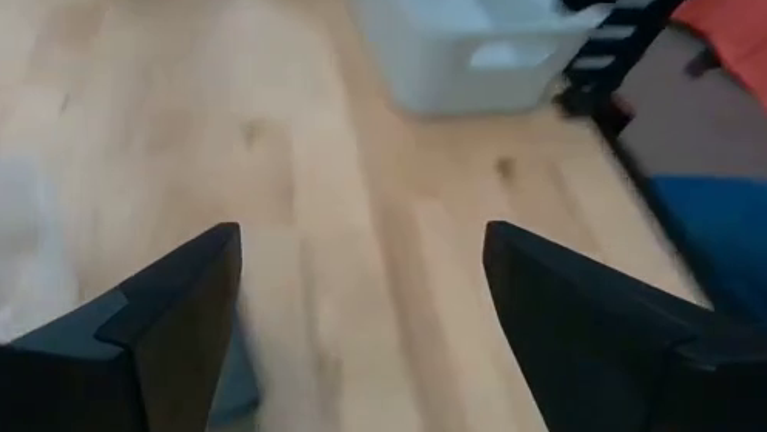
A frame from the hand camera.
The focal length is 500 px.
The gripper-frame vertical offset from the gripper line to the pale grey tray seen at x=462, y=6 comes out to thirty-four millimetres up.
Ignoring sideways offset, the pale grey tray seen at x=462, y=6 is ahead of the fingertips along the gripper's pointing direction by three hundred ninety-four millimetres.
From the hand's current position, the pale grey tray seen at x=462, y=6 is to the right.
